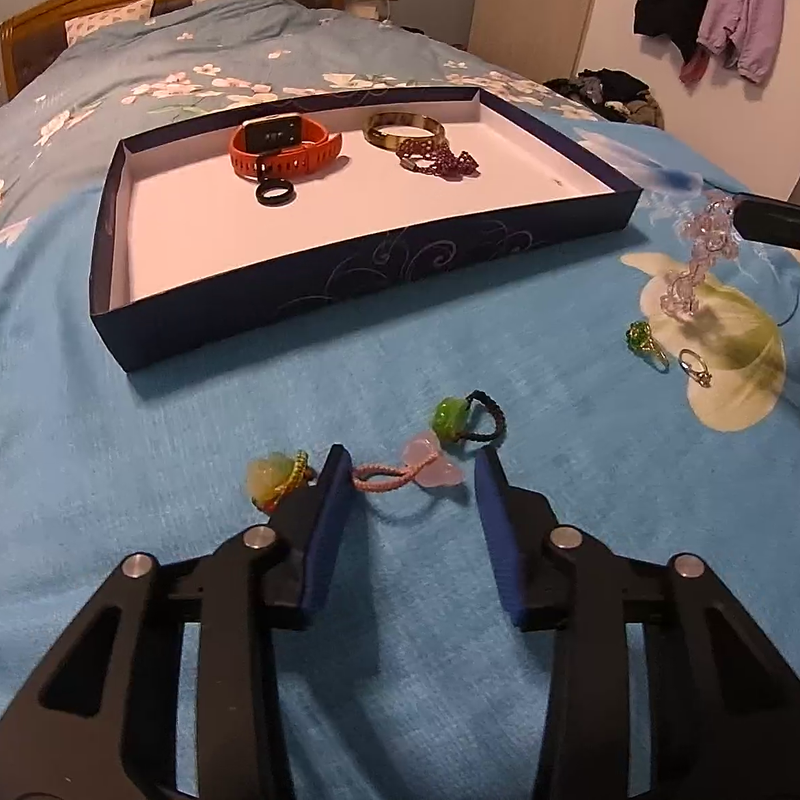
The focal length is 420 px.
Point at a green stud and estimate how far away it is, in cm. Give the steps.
Position in the image: (451, 412)
Opposite edges: (443, 443), (455, 397)
Size in pixels = √((455 − 443)² + (443 − 397)²) = 48 px
True size ≈ 1.6 cm
Depth = focal length × true size / size in pixels = 420 × 1.6 / 48 = 14.0 cm
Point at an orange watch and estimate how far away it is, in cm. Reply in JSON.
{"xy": [266, 141], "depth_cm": 25.0}
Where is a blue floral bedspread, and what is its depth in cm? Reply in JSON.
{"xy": [383, 696], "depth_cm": 8.4}
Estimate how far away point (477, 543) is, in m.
0.117
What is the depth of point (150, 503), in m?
0.109
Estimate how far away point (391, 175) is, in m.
0.248
